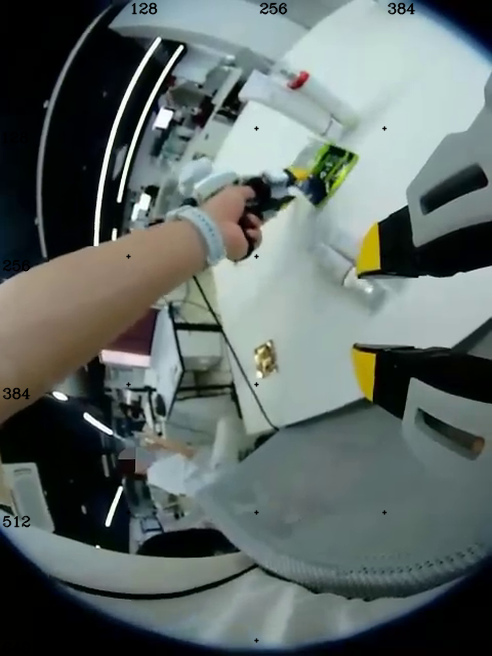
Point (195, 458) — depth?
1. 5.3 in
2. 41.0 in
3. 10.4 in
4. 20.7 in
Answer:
2.
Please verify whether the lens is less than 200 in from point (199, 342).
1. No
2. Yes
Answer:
2.
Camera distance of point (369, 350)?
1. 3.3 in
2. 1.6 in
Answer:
1.
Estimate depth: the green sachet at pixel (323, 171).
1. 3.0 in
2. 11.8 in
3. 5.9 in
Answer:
2.
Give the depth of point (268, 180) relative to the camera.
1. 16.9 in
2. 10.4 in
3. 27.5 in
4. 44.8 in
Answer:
2.
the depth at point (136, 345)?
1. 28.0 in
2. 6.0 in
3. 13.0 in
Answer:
1.
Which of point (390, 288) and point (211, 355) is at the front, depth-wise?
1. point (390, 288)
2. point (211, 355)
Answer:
1.
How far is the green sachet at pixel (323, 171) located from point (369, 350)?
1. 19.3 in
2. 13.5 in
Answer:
2.
